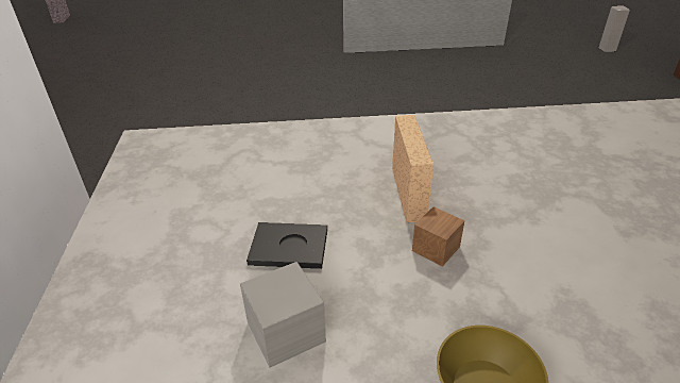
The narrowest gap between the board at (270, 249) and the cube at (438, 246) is 9.6 cm.
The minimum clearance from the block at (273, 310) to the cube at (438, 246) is 13.8 cm.
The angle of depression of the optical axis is 37°.
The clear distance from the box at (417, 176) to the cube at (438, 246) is 1.8 cm.
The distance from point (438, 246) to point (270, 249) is 18.0 cm.
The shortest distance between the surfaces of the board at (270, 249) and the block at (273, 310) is 4.5 cm.
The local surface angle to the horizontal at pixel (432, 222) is 0°.
